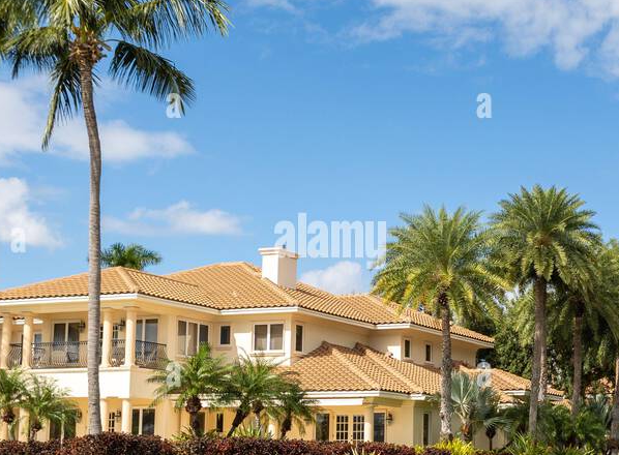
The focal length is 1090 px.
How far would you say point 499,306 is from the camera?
46.3 m

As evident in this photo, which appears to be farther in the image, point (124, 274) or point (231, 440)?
point (124, 274)

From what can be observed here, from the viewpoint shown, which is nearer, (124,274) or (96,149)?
(96,149)

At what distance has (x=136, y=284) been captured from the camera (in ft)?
148

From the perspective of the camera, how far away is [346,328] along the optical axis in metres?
51.5

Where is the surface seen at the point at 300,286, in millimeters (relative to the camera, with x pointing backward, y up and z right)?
(-54717, -3008, -434)

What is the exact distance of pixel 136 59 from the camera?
36905 mm

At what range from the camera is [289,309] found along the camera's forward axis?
4705 centimetres

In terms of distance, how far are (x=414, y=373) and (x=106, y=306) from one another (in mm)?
14340

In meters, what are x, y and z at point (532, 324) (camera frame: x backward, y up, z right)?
(-52.96, -4.74, 10.93)

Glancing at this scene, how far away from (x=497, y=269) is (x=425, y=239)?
4.51 metres

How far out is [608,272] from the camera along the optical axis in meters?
49.0

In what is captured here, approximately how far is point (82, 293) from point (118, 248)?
29186 mm

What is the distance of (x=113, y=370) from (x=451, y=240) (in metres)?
14.8

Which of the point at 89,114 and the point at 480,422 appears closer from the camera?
the point at 89,114

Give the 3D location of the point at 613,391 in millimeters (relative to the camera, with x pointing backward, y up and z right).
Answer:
(-61338, -9351, 17327)

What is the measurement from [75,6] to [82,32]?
106 cm

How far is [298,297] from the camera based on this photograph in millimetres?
49386

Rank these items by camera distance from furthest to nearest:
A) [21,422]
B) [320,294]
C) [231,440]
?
1. [320,294]
2. [21,422]
3. [231,440]

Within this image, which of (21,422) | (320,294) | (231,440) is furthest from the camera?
(320,294)

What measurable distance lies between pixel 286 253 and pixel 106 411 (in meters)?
12.3

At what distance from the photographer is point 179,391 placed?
1542 inches

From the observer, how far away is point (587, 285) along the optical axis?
150 feet
